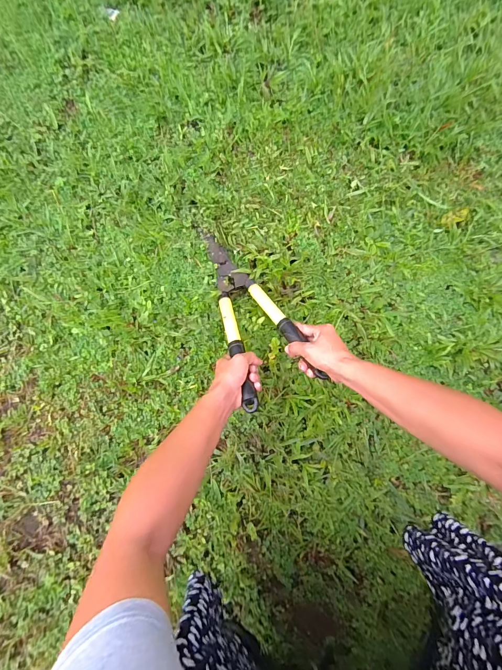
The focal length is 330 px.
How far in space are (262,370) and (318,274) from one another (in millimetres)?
242

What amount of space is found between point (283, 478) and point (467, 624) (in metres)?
0.30

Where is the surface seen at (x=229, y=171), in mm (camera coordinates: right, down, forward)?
(-52, -404, 820)

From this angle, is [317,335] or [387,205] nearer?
[317,335]

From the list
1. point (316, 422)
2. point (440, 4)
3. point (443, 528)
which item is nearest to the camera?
point (443, 528)

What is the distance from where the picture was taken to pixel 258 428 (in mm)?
650

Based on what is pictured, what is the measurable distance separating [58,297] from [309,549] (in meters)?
0.71

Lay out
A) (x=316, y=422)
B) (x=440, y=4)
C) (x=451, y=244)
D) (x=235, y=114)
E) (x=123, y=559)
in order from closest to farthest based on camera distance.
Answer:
(x=123, y=559), (x=316, y=422), (x=451, y=244), (x=235, y=114), (x=440, y=4)

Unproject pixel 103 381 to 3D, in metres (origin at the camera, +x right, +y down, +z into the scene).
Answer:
(-0.303, 0.096, 0.682)

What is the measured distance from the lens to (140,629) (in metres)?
0.25

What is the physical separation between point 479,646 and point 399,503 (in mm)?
247

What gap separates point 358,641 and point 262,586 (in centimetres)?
17.0

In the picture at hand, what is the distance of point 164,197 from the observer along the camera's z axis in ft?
2.59

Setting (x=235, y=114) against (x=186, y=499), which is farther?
(x=235, y=114)

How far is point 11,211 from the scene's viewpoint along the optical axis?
783 millimetres

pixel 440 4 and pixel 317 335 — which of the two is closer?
pixel 317 335

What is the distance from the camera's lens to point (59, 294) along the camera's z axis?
725 millimetres

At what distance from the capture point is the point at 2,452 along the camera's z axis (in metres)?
0.65

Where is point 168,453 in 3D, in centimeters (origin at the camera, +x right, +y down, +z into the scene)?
(-10.1, 14.5, 40.9)

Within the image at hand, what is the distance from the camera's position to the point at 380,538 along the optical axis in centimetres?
57.7

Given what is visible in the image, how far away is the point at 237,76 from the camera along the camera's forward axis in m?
0.87

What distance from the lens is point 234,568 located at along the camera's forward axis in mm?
579

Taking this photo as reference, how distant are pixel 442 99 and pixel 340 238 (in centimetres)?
43.7
